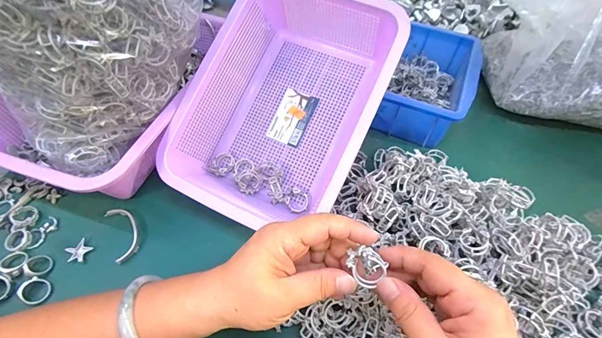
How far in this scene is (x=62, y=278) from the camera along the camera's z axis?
31.4 centimetres

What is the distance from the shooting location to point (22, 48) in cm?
23.4

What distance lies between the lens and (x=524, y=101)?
0.429 metres

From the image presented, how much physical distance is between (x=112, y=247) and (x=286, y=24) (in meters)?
0.333

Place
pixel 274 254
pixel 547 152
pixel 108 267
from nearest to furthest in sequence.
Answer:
pixel 274 254 → pixel 108 267 → pixel 547 152

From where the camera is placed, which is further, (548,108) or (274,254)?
(548,108)

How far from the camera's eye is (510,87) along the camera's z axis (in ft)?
1.414

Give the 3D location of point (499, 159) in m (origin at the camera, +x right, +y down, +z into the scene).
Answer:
(0.266, -0.012, 0.424)

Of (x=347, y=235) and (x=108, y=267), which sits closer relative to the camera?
(x=347, y=235)

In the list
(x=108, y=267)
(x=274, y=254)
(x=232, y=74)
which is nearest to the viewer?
(x=274, y=254)

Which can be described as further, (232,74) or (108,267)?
(232,74)

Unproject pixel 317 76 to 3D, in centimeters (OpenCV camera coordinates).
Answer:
(2.1, -11.6, 39.8)

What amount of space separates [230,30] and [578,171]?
0.464m

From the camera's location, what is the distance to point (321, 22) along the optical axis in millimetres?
388

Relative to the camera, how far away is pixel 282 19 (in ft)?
1.328

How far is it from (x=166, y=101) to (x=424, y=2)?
477mm

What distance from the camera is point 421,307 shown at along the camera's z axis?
0.202 metres

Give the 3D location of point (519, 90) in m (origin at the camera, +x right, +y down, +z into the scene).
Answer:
(0.294, -0.105, 0.427)

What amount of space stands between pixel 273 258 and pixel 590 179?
42.5cm

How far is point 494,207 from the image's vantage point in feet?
1.036

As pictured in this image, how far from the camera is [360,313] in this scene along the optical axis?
0.275m

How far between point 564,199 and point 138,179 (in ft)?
1.643

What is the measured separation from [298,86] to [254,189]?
0.140 metres
